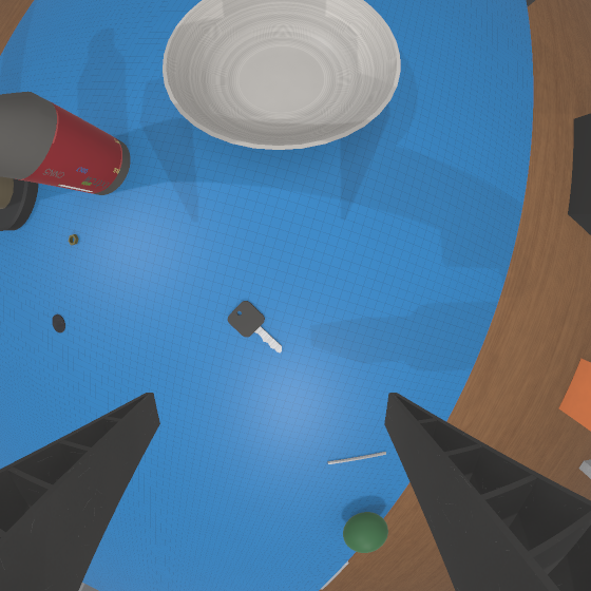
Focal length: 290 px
Which object lies further away from the lens, the bowl at <281, 70> or the bottle at <57, 147>? -> The bowl.
distance camera the key at <251, 323>
(Unit: centimetres) -> Roughly 24.7 centimeters.
Is the separation between the point at <372, 207> and the camera under 11 centimeters? Reply YES or NO. -> NO.
Where along the depth axis is the point at <106, 141>, counting from the camera? (Unit: centimetres) -> Roughly 17.7 centimeters.
How far does the coin at <58, 323> lie from the point of view of this shot? (Unit: centimetres) -> Roughly 24.1 centimeters.
